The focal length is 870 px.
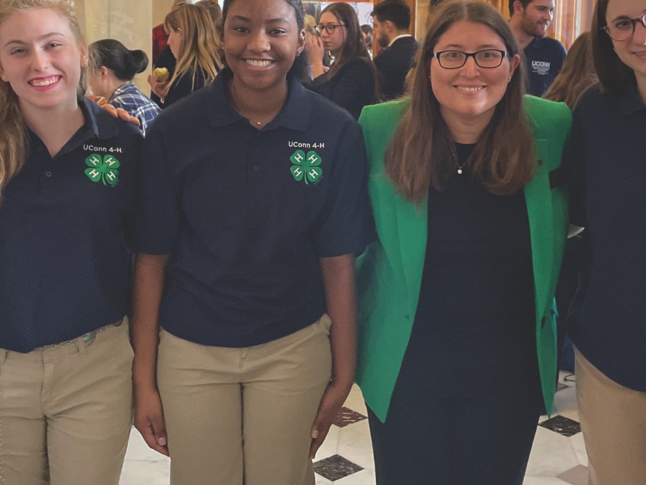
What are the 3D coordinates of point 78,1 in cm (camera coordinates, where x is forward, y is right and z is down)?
(813, -232, -229)

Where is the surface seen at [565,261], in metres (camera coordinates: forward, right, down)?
(2.84, 0.80, 0.06)

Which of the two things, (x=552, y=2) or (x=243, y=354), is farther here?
(x=552, y=2)

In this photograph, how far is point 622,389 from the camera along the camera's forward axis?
1777 millimetres

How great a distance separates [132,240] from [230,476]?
1.79 ft

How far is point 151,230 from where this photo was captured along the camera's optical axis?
1.82m

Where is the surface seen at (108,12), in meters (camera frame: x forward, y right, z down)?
(7.41, -1.85, -1.98)

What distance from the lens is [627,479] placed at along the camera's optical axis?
180cm

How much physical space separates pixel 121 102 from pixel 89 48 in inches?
67.4

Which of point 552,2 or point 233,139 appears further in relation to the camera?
point 552,2

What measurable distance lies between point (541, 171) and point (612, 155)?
15cm

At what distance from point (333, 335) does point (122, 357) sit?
459 mm

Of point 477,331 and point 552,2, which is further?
point 552,2

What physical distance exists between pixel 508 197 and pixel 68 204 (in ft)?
2.99

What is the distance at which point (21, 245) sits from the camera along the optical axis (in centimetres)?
179

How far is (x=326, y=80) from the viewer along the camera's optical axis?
4336 millimetres

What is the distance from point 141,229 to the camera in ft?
6.01

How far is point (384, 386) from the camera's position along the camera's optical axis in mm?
1853

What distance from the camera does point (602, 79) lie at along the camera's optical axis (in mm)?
1832

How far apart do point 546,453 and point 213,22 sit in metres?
2.50

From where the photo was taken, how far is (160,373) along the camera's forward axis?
190cm
